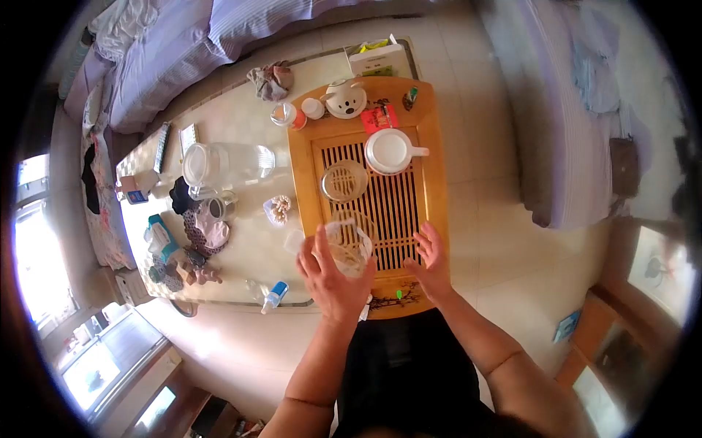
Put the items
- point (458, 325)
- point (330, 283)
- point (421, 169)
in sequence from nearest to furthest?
point (330, 283) → point (458, 325) → point (421, 169)

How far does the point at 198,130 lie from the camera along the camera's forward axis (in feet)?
1.747

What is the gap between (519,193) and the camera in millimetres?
908

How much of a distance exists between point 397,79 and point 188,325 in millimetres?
2380

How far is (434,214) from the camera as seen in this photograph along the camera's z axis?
0.462 m

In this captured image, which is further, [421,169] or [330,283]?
[421,169]

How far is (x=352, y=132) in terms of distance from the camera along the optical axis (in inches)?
17.63

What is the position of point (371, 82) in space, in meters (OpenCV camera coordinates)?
(0.024, -0.281, 0.423)

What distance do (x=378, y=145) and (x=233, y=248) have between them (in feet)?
1.761

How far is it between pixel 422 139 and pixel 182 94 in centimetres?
137.3

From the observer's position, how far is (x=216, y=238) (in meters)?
0.589

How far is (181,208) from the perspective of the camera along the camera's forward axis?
57.2cm

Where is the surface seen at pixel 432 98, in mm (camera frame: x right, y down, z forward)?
(159, -254, 431)

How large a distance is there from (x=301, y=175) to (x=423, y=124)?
0.283 metres

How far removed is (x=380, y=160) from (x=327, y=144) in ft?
0.472

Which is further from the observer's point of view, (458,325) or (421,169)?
(421,169)

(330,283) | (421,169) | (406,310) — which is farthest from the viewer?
(406,310)

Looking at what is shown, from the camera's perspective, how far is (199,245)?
0.607 m

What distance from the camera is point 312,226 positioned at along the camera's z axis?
483 millimetres

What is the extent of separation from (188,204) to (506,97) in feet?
4.732

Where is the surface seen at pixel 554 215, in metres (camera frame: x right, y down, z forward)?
(0.726, 0.007, 0.600)

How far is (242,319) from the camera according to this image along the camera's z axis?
1.225 m
